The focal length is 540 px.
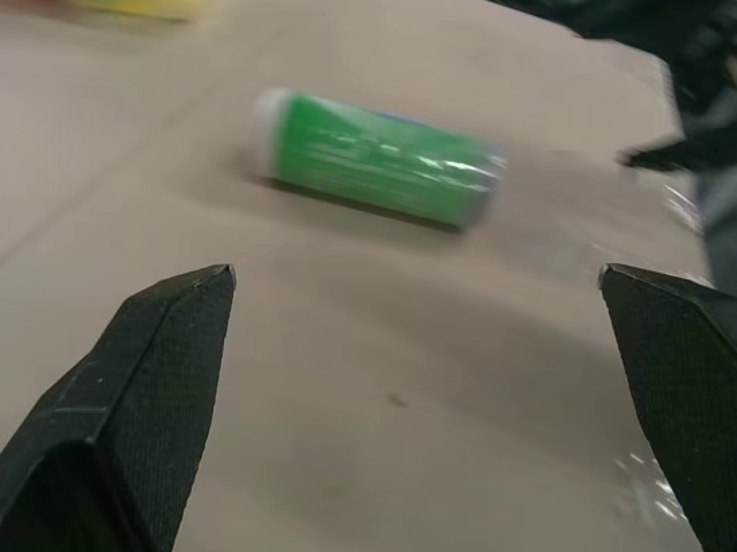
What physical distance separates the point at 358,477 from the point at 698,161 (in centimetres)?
20.8

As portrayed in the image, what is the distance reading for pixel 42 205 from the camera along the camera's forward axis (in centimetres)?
25.9

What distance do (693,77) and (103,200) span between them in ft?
0.980

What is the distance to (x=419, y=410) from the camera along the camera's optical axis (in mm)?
221

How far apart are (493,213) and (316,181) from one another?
4.47 inches

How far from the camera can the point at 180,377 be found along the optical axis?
0.243ft

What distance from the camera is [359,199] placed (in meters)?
0.307

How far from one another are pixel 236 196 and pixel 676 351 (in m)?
0.252

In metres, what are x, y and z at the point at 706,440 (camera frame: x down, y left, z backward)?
(0.022, -0.045, -0.070)

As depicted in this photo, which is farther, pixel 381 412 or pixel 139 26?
pixel 139 26

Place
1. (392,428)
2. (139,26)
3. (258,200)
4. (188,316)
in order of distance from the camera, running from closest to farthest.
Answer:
(188,316) → (392,428) → (258,200) → (139,26)

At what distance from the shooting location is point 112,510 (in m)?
0.061

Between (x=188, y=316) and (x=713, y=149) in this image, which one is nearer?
(x=188, y=316)

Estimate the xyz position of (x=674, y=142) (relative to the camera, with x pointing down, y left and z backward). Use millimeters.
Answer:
(-65, -147, -252)

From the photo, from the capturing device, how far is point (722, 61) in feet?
0.783

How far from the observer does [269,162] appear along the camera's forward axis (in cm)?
30.1

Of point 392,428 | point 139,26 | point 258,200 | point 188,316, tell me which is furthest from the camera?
point 139,26

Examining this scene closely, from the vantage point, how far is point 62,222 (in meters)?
0.256

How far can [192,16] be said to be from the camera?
1.389 feet

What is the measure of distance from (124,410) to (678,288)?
7.8cm

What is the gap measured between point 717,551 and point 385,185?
0.248 m

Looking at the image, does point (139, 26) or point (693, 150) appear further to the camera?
point (139, 26)

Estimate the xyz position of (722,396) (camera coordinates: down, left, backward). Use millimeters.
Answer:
(15, -45, -68)
